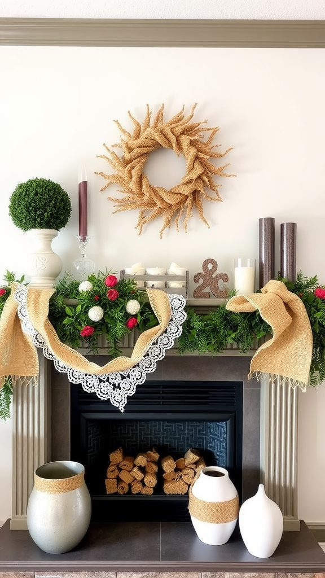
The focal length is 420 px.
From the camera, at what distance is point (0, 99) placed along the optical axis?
6.23ft

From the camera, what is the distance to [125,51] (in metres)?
1.90

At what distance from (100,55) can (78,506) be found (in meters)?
1.92

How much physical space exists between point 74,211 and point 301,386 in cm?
124

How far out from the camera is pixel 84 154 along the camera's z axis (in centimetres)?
191

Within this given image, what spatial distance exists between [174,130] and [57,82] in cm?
59

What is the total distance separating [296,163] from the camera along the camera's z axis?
75.4 inches

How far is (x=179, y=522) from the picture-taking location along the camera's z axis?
6.12 feet

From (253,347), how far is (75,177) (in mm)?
1098

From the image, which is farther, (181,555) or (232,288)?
(232,288)

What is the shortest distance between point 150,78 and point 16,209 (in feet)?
2.79

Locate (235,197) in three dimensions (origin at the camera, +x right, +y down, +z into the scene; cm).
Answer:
(33, -42, 191)

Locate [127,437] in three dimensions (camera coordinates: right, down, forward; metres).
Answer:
(-0.17, 0.73, 2.04)

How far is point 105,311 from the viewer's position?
1.62 meters

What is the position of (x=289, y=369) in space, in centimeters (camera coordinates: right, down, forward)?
(50, 32, 165)

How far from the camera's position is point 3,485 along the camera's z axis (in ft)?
6.31

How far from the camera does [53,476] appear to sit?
5.78 ft

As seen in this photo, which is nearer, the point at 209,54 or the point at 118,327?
the point at 118,327

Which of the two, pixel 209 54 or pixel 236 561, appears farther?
pixel 209 54

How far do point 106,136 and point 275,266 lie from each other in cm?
97

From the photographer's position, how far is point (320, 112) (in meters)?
1.91
